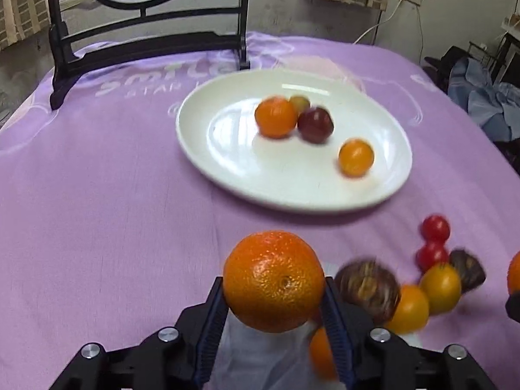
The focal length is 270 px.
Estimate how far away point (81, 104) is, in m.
0.308
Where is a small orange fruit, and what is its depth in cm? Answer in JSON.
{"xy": [356, 157], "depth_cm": 23.8}
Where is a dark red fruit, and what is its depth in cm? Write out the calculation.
Location: (315, 125)
Endpoints: (307, 110), (324, 143)
Span in the image = √((324 - 307)² + (143 - 110)²) = 37 px
True span ≈ 3.9 cm
Depth = focal length × true span / span in the image = 270 × 3.9 / 37 = 28.5 cm
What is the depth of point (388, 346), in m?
0.070
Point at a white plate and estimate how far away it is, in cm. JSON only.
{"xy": [234, 159], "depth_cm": 25.3}
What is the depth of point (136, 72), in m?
0.367
